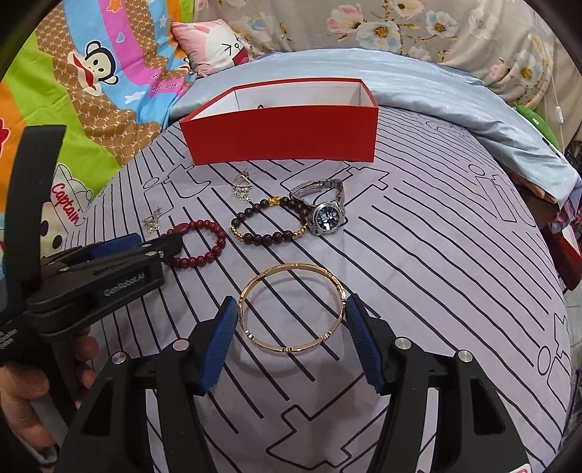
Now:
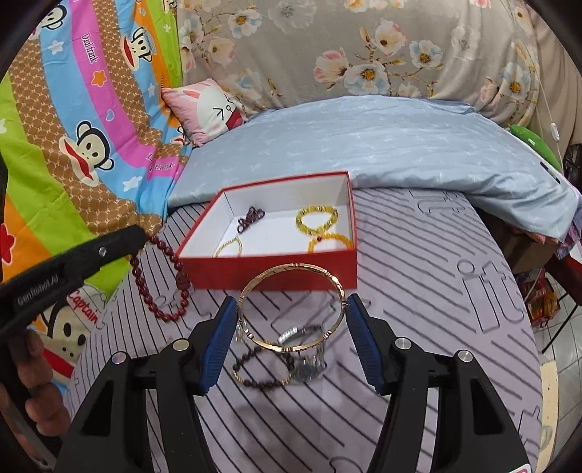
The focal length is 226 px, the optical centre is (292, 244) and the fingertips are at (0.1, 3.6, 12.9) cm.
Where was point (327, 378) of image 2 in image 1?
[347, 231]
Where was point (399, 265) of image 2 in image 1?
[412, 152]
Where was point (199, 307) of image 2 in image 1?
[196, 178]
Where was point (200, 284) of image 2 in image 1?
[201, 160]
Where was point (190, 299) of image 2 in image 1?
[188, 173]
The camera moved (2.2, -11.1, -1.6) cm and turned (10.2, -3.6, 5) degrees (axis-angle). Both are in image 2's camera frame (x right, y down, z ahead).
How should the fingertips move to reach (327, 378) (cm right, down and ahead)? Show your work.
In image 1: (347, 231)
Lens distortion: too large to triangulate
Estimated depth ≈ 18.6 cm
Right of the camera ≈ 3.3 cm
Down from the camera ≈ 12.7 cm
From the fingertips = (right, down, depth) − fingertips = (3.3, 12.7, 18.6) − (0.1, 3.6, 12.9) = (3.2, 9.1, 5.7) cm
Is that point where the fingertips would close? no
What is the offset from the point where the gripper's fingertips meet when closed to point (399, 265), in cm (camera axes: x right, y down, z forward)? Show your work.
In image 1: (412, 152)
Lens distortion: too large to triangulate
Estimated depth ≈ 26.2 cm
Right of the camera ≈ 13.5 cm
Down from the camera ≈ 2.5 cm
From the fingertips = (right, down, depth) − fingertips = (13.5, 2.5, 26.2) − (0.1, 3.6, 12.9) = (13.4, -1.1, 13.3) cm
Is that point where the fingertips would close? no
